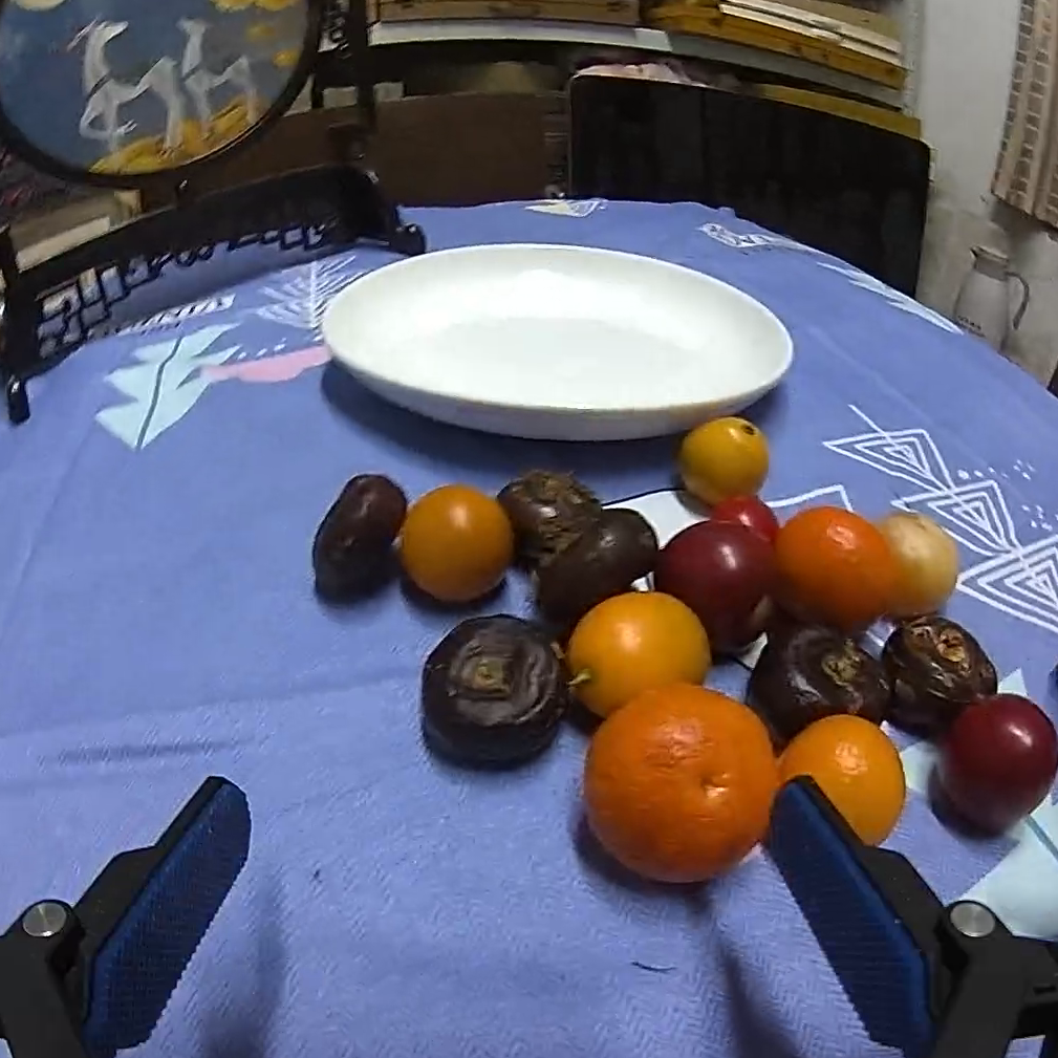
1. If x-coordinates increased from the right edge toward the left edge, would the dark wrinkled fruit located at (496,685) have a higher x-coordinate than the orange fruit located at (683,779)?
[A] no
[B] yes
[B] yes
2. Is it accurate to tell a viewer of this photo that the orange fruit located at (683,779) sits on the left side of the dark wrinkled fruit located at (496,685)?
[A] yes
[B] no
[B] no
